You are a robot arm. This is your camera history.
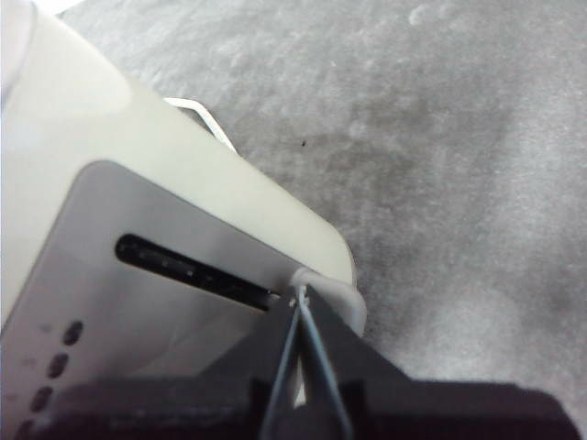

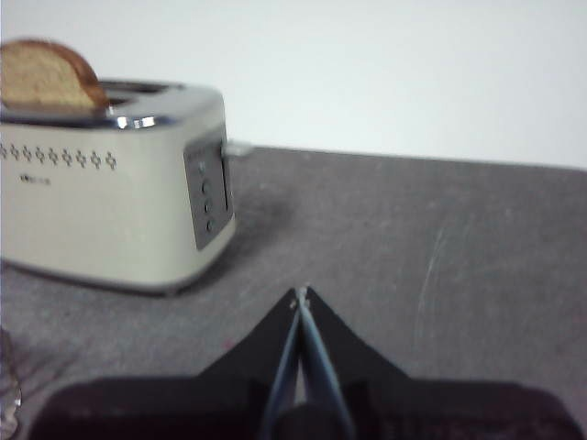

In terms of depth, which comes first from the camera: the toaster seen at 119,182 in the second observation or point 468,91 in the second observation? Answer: The toaster seen at 119,182 in the second observation
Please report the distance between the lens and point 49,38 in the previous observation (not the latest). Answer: 91 mm
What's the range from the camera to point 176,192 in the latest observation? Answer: 354 mm
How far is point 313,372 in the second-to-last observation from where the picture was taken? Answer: 103 mm
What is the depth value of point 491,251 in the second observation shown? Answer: 475 mm
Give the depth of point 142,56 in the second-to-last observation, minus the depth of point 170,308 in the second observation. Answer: 94 mm
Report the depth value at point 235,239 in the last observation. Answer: 501 mm
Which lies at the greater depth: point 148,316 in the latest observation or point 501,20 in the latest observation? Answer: Point 501,20 in the latest observation
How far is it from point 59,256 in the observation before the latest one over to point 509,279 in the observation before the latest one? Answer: 166 mm
